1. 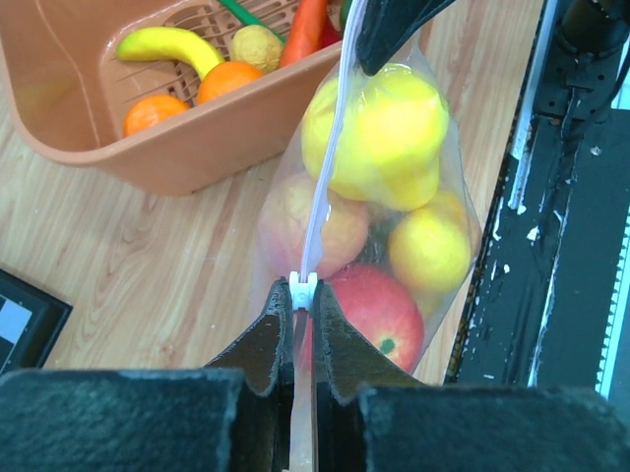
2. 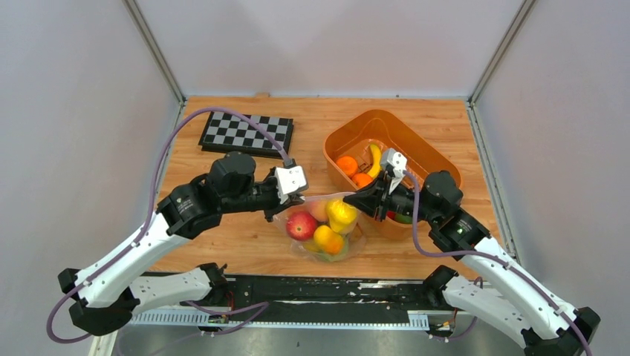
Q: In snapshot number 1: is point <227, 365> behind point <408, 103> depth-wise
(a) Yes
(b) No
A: (b) No
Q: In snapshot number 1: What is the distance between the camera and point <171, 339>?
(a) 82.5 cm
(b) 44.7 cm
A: (b) 44.7 cm
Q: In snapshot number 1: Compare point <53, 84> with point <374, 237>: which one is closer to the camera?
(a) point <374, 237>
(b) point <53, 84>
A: (a) point <374, 237>
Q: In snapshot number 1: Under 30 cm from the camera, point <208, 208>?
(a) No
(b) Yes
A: (a) No
